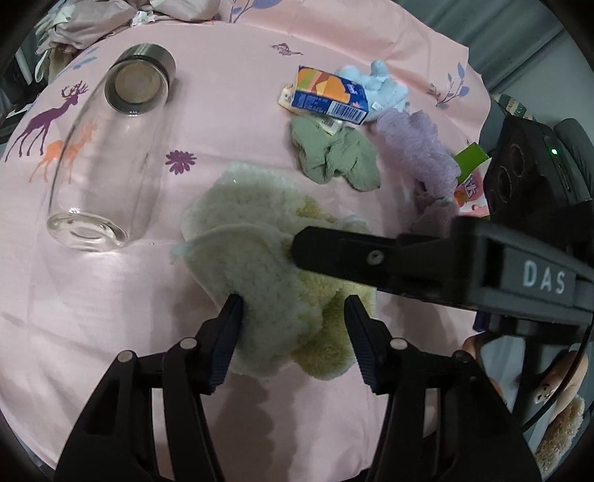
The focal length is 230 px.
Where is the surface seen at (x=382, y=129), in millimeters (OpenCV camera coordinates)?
(94, -126, 217)

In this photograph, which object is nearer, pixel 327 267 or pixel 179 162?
pixel 327 267

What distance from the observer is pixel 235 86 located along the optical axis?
7.90 inches

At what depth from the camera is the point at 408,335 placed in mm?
177

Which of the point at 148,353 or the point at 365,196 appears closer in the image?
the point at 148,353

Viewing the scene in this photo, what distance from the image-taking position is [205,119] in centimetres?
17.3

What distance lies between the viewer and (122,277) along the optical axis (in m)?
0.112

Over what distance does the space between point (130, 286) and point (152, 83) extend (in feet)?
0.546

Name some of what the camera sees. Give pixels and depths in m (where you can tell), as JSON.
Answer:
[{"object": "orange-and-blue carton", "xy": [327, 96], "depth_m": 0.174}, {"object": "metal lid", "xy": [159, 60]}, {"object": "cream-and-yellow fluffy folded cloth", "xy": [275, 274], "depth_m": 0.108}, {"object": "pink printed sheet", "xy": [230, 111], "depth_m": 0.187}]

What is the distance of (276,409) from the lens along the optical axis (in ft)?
0.390

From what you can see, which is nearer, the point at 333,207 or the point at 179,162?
the point at 179,162

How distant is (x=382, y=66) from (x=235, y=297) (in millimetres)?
310

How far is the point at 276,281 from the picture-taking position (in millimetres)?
107

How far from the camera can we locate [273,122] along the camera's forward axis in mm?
202

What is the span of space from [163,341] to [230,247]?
0.073 metres

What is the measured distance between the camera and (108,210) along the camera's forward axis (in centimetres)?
11.9

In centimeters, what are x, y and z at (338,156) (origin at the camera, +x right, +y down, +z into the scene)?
(3.5, -7.3, 17.9)

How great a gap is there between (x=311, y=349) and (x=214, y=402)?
7.1 centimetres
